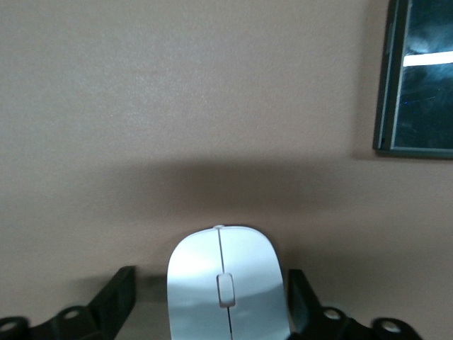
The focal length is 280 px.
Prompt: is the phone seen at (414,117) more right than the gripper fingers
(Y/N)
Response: Y.

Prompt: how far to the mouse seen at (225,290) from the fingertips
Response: 3.1 centimeters.

